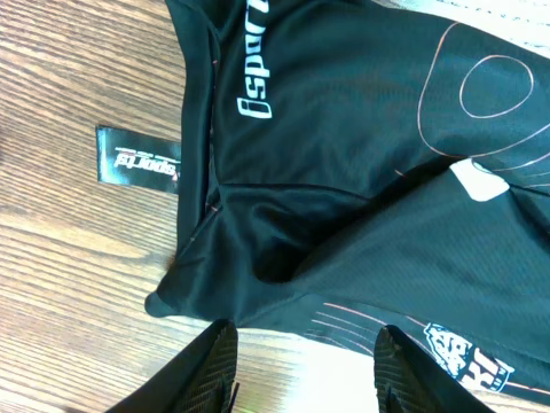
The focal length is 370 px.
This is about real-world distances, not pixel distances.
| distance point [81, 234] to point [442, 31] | 0.219 metres |
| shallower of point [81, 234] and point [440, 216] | point [440, 216] |
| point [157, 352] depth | 0.272 metres |
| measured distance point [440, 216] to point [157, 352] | 0.216 metres |
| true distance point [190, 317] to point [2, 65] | 0.162 metres |
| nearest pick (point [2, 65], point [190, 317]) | point [2, 65] |
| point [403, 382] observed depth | 0.068 metres |
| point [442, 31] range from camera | 0.138 metres |
